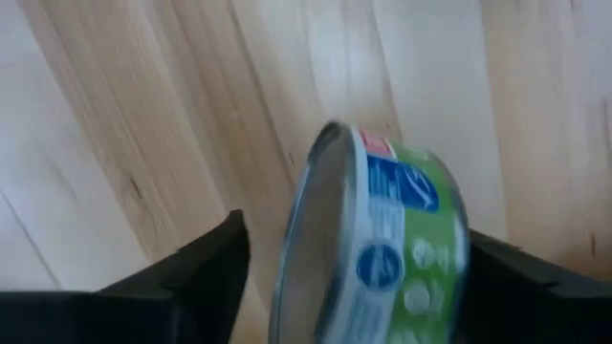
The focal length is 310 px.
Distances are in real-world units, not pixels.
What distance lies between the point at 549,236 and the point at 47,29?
0.242 m

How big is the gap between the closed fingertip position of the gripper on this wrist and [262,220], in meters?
0.047

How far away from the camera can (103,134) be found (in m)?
0.126

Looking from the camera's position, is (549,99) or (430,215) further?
(549,99)

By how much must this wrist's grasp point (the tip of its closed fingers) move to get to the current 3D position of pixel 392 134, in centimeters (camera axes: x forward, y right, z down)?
(2.7, 2.6, -3.6)

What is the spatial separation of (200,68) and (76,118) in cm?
5.5

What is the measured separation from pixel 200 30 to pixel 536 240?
7.37 inches

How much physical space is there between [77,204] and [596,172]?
9.54 inches

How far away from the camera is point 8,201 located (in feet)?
0.429

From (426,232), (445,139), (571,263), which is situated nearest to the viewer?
(426,232)

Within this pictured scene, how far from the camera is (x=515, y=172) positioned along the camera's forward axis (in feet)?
0.479

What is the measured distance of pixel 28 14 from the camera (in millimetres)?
113

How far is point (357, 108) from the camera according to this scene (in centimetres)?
13.2

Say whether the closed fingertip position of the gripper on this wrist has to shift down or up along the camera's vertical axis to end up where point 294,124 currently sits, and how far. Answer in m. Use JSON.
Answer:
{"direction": "up", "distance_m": 0.039}

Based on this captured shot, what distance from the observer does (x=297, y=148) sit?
0.441 feet

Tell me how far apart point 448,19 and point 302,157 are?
0.269 feet

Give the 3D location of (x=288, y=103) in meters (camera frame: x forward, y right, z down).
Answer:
(0.129, -0.009, -0.029)

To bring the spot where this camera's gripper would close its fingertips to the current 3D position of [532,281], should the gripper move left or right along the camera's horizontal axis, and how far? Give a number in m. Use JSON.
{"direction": "right", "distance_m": 0.033}

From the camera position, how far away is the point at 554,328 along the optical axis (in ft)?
0.183

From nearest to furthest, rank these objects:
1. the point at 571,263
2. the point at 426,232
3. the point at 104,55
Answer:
1. the point at 426,232
2. the point at 104,55
3. the point at 571,263

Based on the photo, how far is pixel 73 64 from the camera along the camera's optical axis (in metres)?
0.118

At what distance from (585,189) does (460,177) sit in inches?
2.64

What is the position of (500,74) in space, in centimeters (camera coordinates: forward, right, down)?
(13.2, 8.2, -4.3)

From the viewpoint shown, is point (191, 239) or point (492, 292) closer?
point (492, 292)

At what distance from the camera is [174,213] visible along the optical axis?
0.454 ft

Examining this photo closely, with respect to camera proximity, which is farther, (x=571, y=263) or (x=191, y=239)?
(x=571, y=263)

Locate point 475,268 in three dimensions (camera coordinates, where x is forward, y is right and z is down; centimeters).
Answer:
(7.7, 4.1, 2.4)
